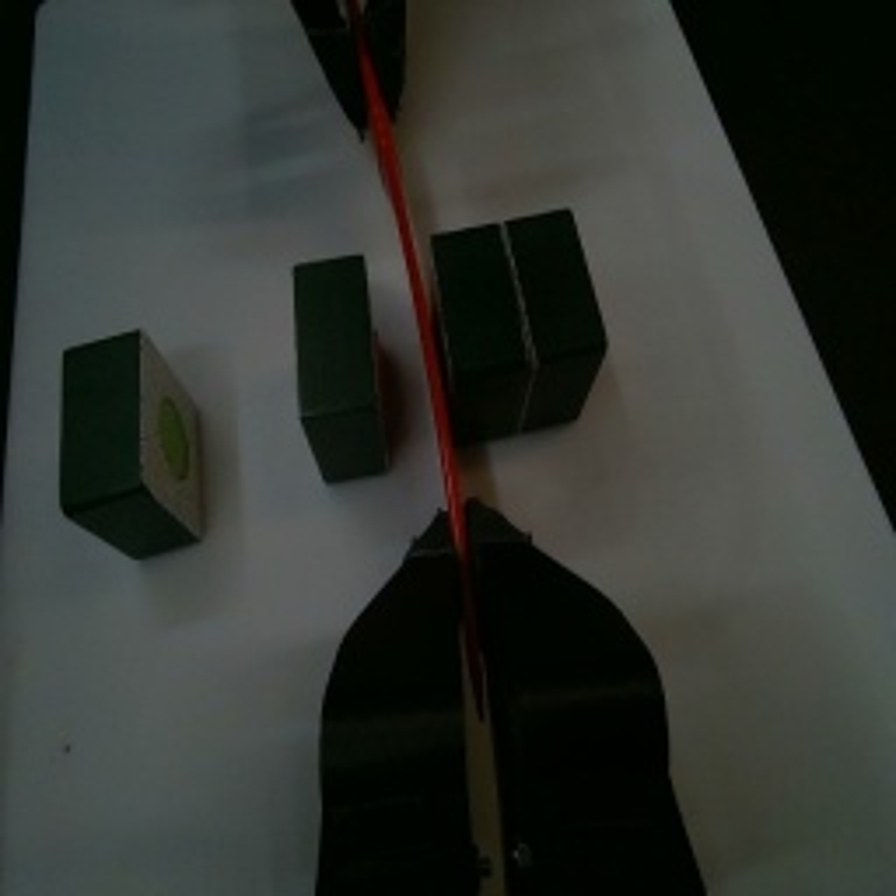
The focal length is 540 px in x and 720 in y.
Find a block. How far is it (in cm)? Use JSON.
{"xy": [127, 456], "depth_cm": 13.9}
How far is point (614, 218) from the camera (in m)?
0.200
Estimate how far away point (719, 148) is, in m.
0.210
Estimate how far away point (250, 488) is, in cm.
17.6
